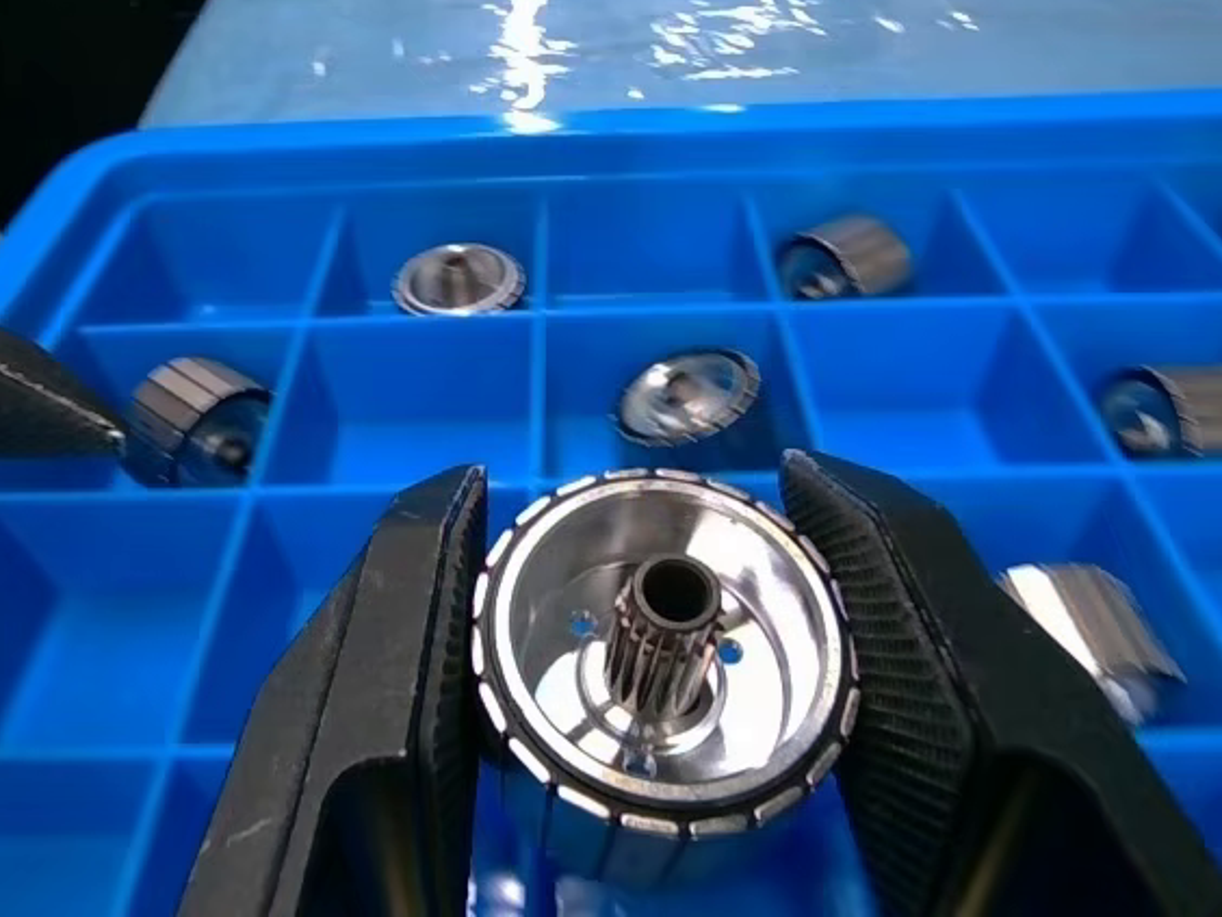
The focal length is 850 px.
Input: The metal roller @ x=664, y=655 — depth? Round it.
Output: Approximately 7 centimeters.
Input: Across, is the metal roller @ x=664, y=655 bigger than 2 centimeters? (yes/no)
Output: Yes
